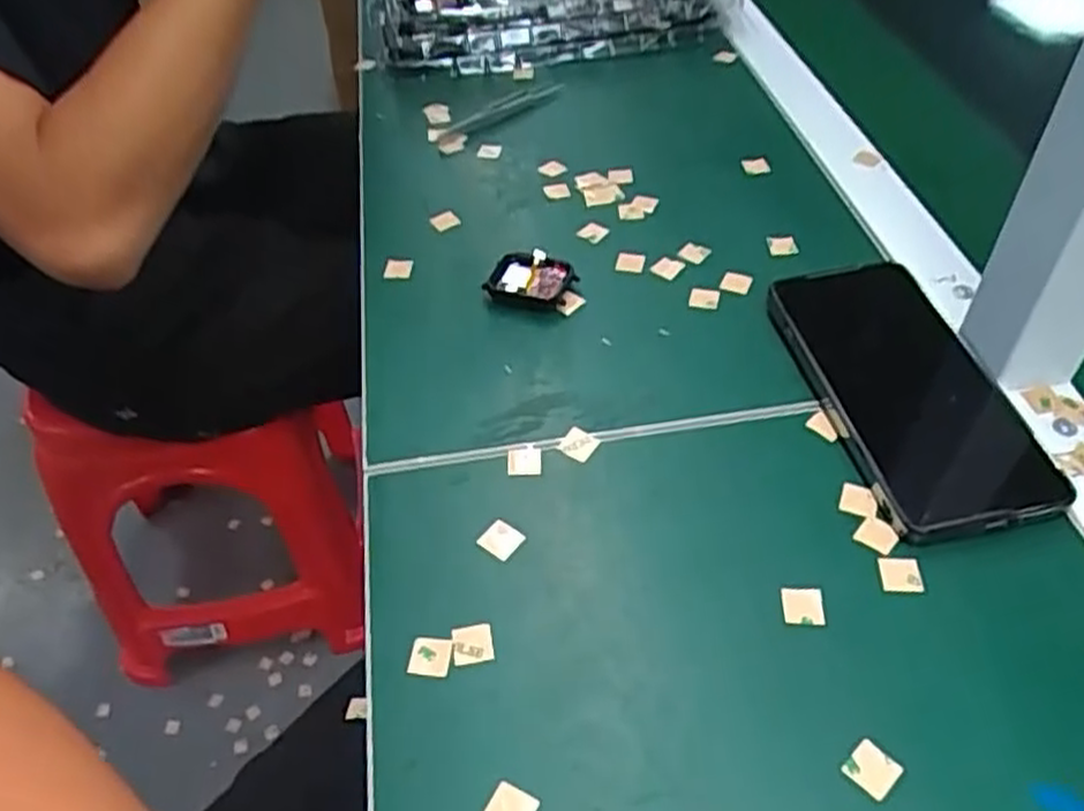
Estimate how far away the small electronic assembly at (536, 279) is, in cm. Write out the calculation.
Opposite edges: (492, 271), (572, 287)
True size ≈ 4.6 cm
Apparent size = √((572 − 492)² + (287 − 271)²) = 82 px
Focal length ≈ 850 px
Depth = focal length × true size ÷ apparent size = 850 × 4.6 ÷ 82 = 47.7 cm
